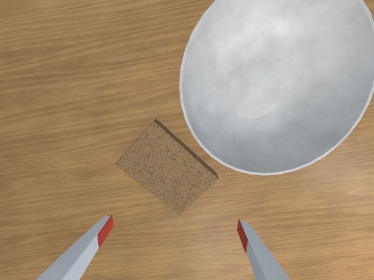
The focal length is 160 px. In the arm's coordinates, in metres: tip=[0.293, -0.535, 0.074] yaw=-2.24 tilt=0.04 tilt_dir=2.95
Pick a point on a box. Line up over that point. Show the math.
Box: pixel (167, 167)
Where the gripper would land: (180, 171)
Offset right in the image ≈ -0.019 m
Offset up in the image ≈ 0.006 m
Image right, in the arm's axes = (cos(yaw), sin(yaw)) = (cos(-2.24), sin(-2.24)) = (-0.620, -0.784)
Image up, in the arm's axes = (-sin(yaw), cos(yaw)) = (0.784, -0.620)
Move = offset right · image right + offset up · image up = -0.019 · (-0.620, -0.784) + 0.006 · (0.784, -0.620) = (0.016, 0.011) m
Target = tip + move = (0.293, -0.535) + (0.016, 0.011) = (0.309, -0.524) m
Distance to move = √(0.016² + 0.011²) = 0.019 m
Lined up already (within 0.02 m)? 0.019 < 0.02, so yes
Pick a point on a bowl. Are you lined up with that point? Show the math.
Bowl: pixel (277, 80)
Where the gripper would land: (180, 171)
Offset right in the image ≈ 0.129 m
Offset up in the image ≈ 0.127 m
Image right, in the arm's axes = (cos(yaw), sin(yaw)) = (cos(-2.24), sin(-2.24)) = (-0.620, -0.784)
Image up, in the arm's axes = (-sin(yaw), cos(yaw)) = (0.784, -0.620)
Move = offset right · image right + offset up · image up = 0.129 · (-0.620, -0.784) + 0.127 · (0.784, -0.620) = (0.020, -0.180) m
Target = tip + move = (0.293, -0.535) + (0.020, -0.180) = (0.313, -0.715) m
Distance to move = √(0.020² + (-0.180)²) = 0.181 m
Lined up (within 0.02 m)? 0.181 ≥ 0.02, so no
